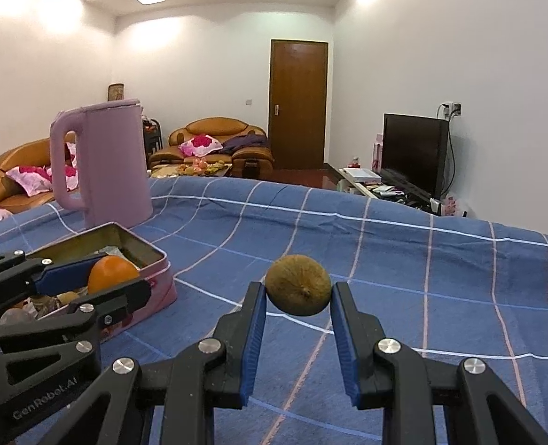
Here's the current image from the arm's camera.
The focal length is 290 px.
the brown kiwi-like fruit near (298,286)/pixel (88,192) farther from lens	pixel (88,192)
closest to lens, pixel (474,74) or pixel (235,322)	pixel (235,322)
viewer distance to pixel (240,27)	364.9 cm
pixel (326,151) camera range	443.5 cm
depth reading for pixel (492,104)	100.9 cm
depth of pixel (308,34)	373.6 cm
